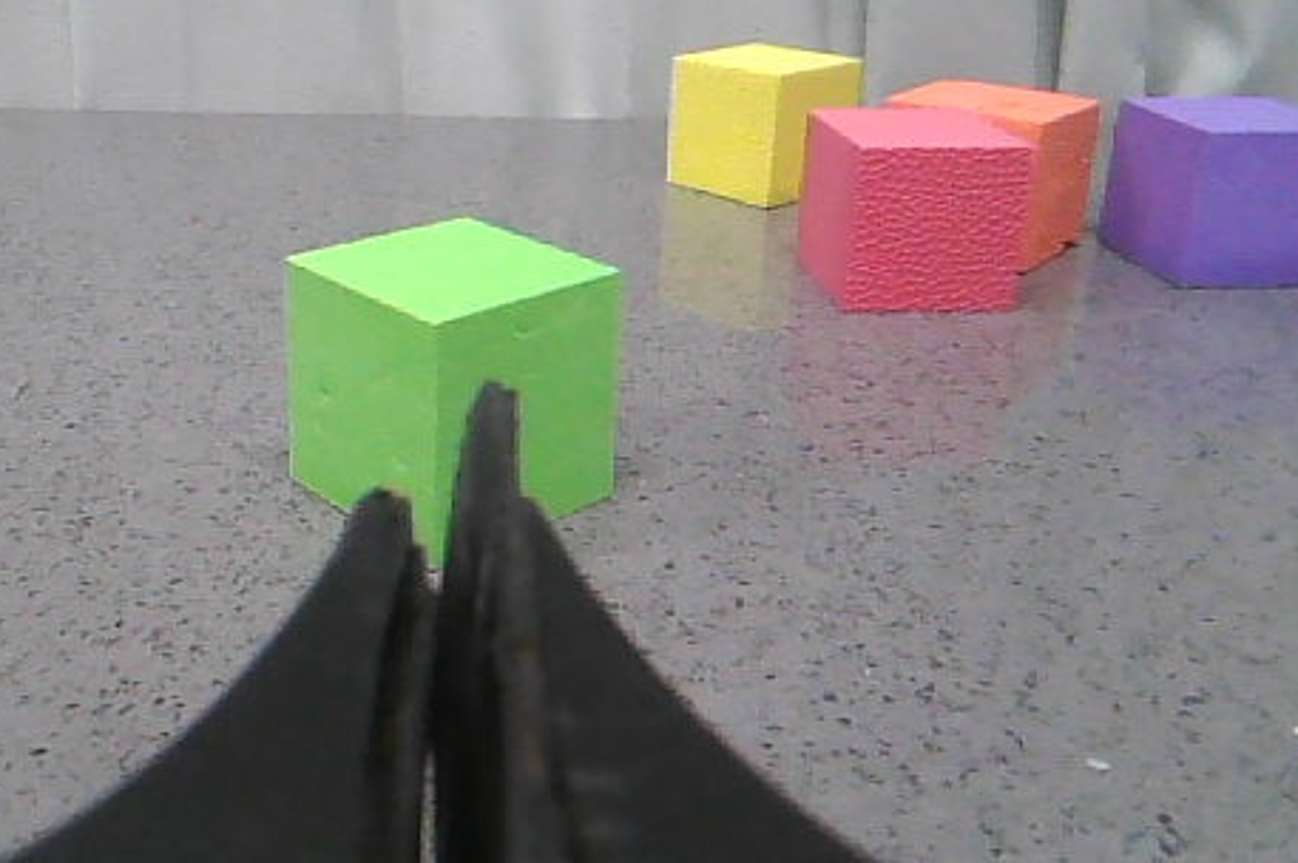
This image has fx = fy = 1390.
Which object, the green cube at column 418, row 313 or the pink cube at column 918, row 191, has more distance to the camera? The pink cube
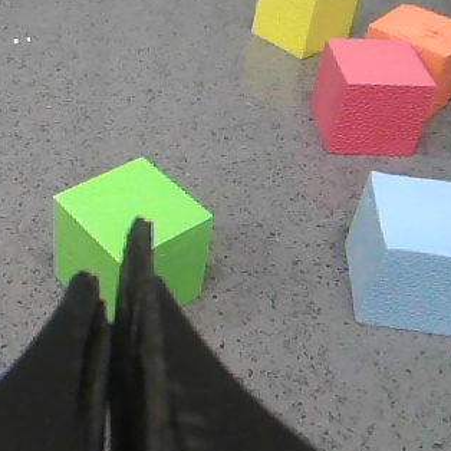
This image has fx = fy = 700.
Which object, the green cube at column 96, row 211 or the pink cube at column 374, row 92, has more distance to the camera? The pink cube
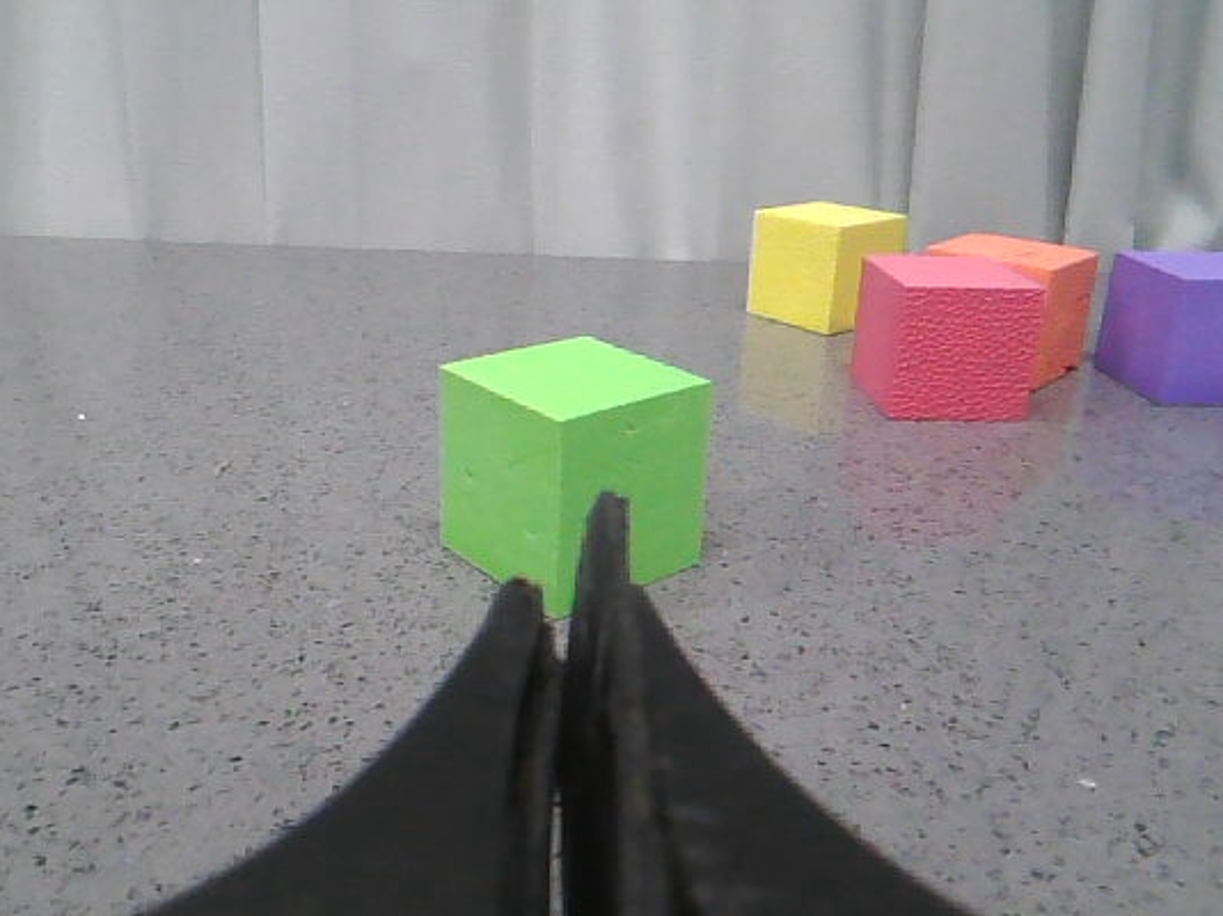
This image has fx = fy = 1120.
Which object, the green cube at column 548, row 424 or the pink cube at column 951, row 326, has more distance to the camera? The pink cube
